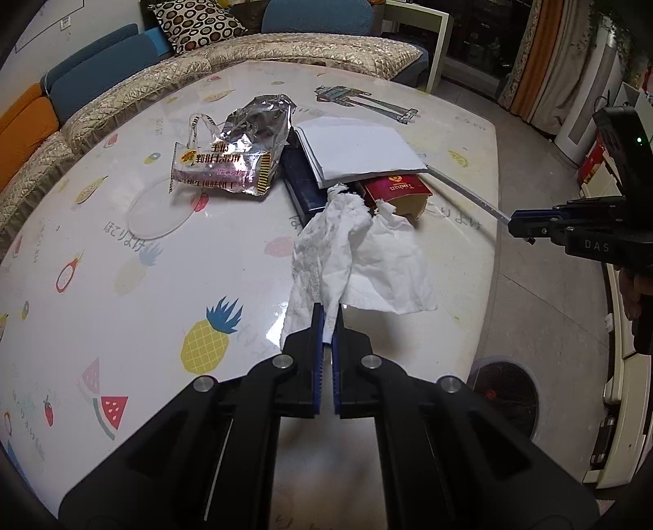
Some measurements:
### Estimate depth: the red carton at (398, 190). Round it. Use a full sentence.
The distance between the lens and the red carton at (398, 190) is 0.19 metres.

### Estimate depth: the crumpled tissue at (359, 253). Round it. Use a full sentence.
The distance between the lens and the crumpled tissue at (359, 253) is 0.13 metres.

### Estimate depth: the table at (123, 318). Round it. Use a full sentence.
The distance between the lens and the table at (123, 318) is 0.15 metres.

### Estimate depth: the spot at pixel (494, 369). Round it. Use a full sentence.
The distance between the lens and the spot at pixel (494, 369) is 0.35 metres.

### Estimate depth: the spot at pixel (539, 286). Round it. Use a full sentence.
The distance between the lens and the spot at pixel (539, 286) is 0.69 metres.

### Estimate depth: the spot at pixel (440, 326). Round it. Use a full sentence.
The distance between the lens and the spot at pixel (440, 326) is 0.16 metres.

